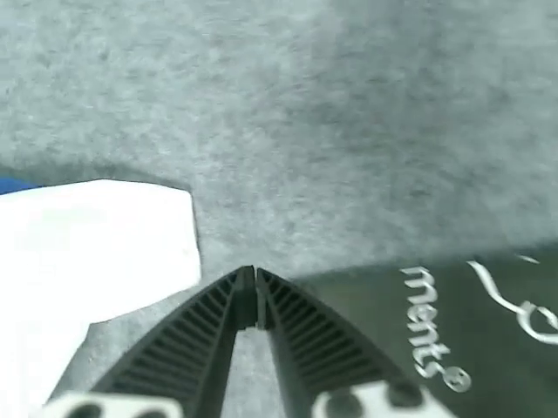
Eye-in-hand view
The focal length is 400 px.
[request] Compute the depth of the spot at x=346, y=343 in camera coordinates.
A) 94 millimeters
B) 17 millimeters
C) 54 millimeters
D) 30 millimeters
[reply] A)
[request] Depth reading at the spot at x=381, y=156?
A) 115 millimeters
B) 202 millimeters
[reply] B)
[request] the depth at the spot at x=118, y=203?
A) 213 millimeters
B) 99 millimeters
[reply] A)
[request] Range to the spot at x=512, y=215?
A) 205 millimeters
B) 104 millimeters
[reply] A)
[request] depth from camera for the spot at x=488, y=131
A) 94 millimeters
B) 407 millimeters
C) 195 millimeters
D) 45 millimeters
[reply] C)
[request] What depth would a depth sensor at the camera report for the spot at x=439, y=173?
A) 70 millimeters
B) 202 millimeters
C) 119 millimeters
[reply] B)
